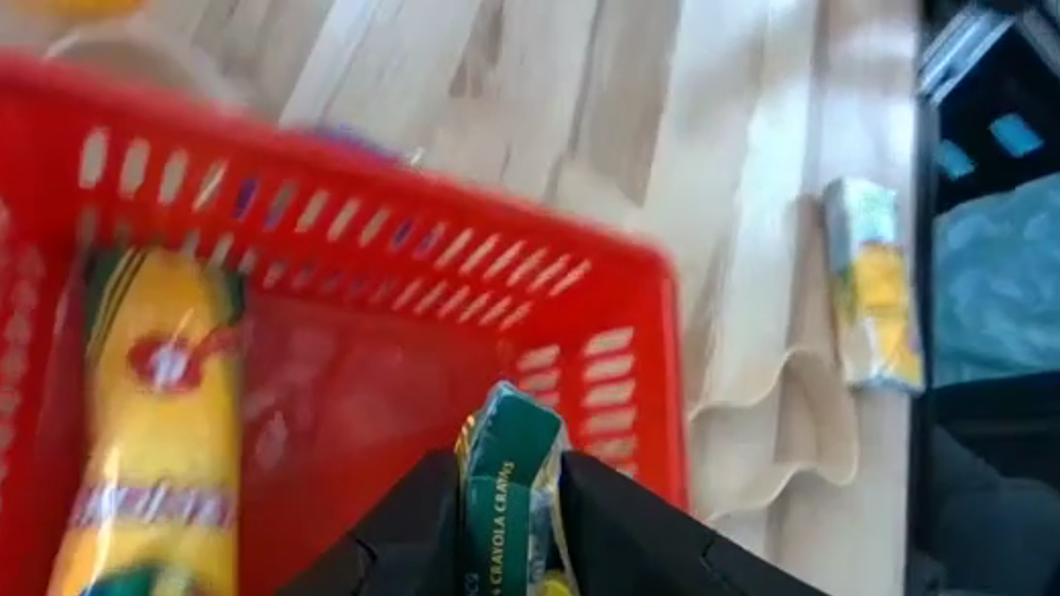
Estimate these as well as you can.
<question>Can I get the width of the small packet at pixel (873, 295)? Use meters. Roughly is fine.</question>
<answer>0.03 meters</answer>
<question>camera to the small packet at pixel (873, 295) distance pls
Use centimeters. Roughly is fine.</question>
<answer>29 centimeters</answer>
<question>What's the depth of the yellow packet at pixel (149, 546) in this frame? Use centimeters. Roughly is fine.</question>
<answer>11 centimeters</answer>
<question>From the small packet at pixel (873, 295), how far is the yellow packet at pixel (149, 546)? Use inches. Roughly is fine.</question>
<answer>12 inches</answer>
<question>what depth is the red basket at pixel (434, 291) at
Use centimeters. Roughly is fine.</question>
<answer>17 centimeters</answer>
